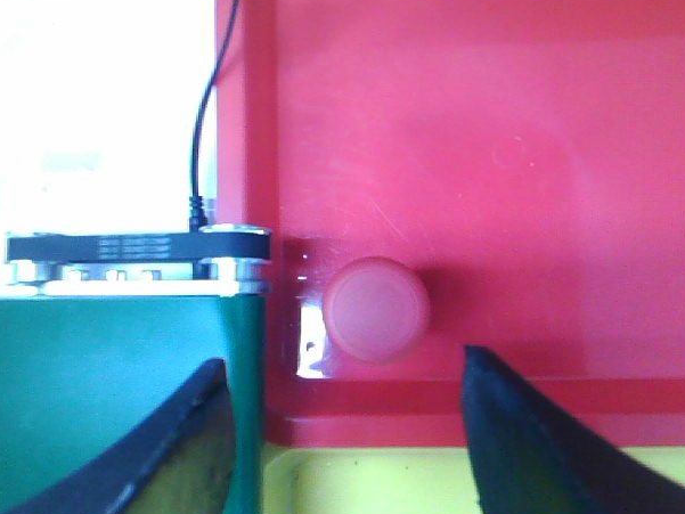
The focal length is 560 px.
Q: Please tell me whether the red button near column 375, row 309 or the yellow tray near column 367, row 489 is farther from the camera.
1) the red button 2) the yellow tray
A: 2) the yellow tray
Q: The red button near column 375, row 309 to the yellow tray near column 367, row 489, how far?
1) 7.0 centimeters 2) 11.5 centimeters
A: 2) 11.5 centimeters
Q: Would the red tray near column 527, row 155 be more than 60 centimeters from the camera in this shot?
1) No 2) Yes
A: 1) No
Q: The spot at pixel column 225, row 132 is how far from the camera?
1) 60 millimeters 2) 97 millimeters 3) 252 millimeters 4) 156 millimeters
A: 3) 252 millimeters
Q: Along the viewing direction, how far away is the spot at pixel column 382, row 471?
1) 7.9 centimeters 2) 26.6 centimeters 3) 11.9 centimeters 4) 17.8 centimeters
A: 2) 26.6 centimeters
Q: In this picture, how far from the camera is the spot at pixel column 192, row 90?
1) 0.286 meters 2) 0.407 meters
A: 1) 0.286 meters
